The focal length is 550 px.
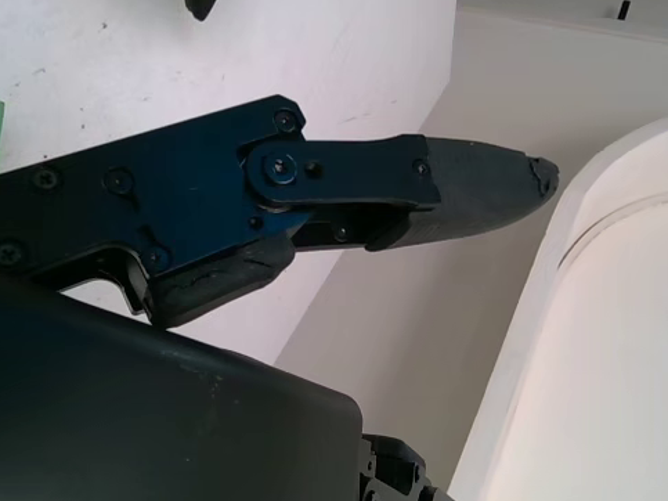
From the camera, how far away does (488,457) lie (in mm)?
724

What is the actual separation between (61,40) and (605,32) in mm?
1472

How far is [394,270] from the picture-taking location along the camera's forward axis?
3.743ft

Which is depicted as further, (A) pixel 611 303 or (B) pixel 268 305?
(A) pixel 611 303

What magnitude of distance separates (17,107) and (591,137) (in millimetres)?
1231

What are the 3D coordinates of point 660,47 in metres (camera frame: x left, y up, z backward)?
(-0.803, 0.499, -1.361)

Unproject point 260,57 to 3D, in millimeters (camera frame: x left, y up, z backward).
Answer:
(62, 163, -462)

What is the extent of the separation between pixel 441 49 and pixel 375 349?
21.78 inches

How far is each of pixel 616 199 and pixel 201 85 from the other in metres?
0.96

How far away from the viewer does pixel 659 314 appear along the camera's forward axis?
3.237 feet

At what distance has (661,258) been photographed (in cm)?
105.6

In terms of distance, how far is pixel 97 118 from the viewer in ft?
1.09

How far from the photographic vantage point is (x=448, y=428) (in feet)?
3.19

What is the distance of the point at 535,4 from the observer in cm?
159.2

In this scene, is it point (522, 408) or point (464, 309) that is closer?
point (522, 408)

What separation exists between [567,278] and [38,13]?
1.00 metres

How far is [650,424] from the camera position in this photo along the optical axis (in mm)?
874

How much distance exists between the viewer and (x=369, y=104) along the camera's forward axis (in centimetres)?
71.7

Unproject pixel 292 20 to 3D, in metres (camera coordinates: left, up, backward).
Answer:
(0.037, 0.204, -0.485)

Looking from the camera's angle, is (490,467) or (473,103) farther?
(473,103)

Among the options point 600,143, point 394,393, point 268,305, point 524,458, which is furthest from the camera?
point 600,143

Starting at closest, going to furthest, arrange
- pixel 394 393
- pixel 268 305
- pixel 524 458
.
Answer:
pixel 268 305, pixel 524 458, pixel 394 393

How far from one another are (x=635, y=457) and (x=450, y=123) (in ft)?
2.62
